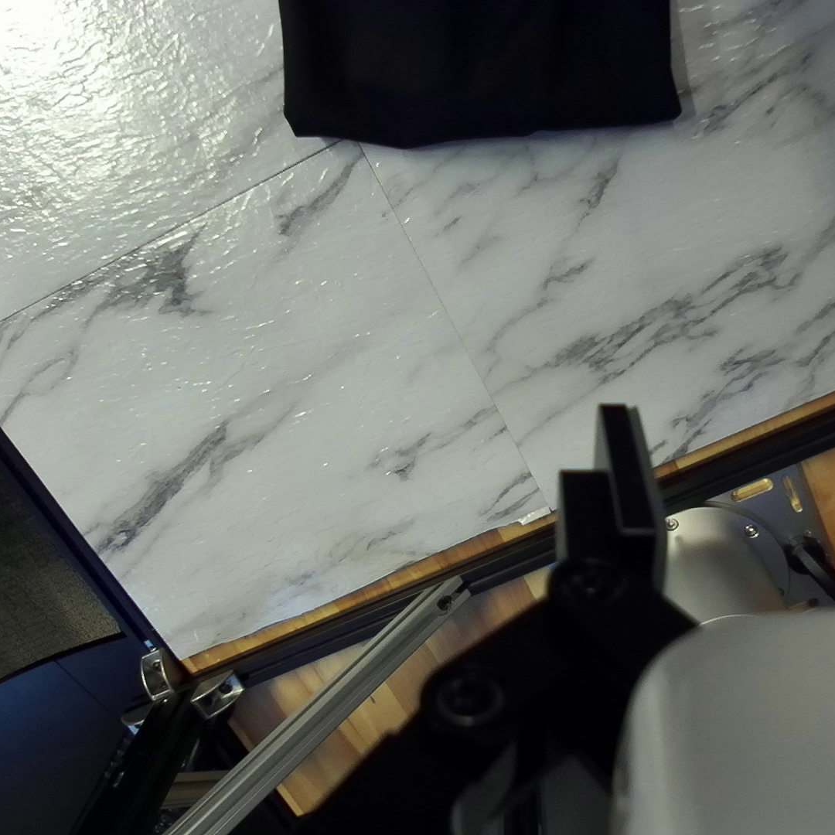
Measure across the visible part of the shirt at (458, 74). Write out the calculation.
Physical size ≈ 21.3 cm
Edge pixels: (284, 74), (672, 74)
Size in the image = 672 - 284 = 388 px
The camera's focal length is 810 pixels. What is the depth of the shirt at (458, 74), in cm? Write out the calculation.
Depth = focal length × physical size / size in the image = 810 × 21.3 / 388 = 44.5 cm
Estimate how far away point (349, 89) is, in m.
0.46
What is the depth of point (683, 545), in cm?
52.9
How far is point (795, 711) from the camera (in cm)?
7.0
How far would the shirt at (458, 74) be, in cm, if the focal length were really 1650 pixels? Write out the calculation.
Depth = focal length × physical size / size in the image = 1650 × 21.3 / 388 = 90.6 cm
